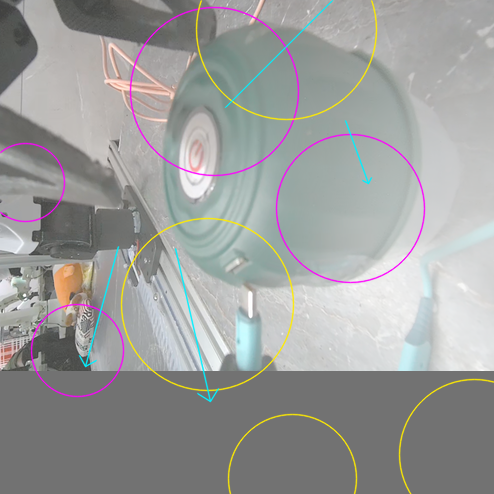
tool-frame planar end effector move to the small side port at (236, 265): left: 0.5 cm; up: 3.8 cm
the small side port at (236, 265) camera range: 7.9 cm
